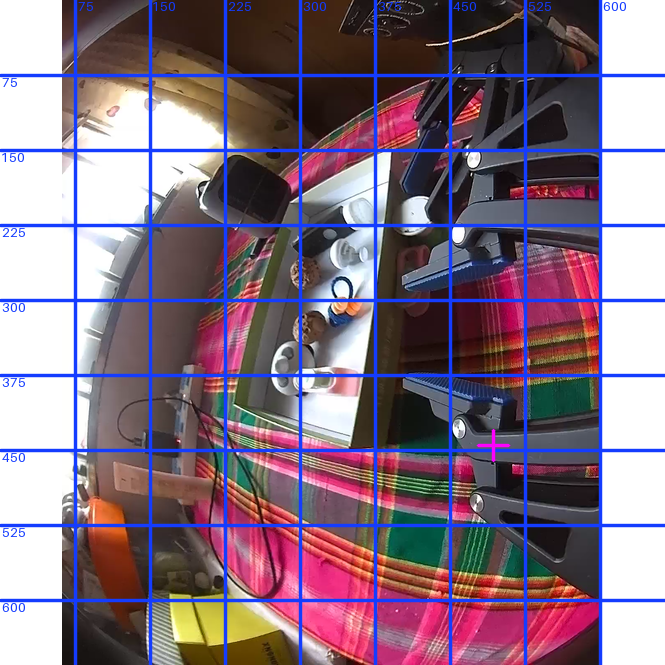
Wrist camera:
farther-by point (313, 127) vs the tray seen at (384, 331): 68.1 centimeters.
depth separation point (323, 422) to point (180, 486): 5.4 centimeters.
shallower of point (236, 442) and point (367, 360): Point (367, 360).
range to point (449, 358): 14.2 centimeters.
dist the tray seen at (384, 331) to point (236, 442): 22.9 centimeters.
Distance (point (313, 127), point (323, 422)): 114.5 centimeters.
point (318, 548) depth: 14.9 centimeters.
